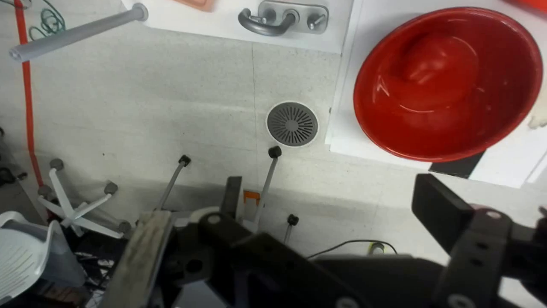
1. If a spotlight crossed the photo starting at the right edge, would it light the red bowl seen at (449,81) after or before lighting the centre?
Before
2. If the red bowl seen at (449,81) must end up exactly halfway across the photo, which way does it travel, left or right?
Left
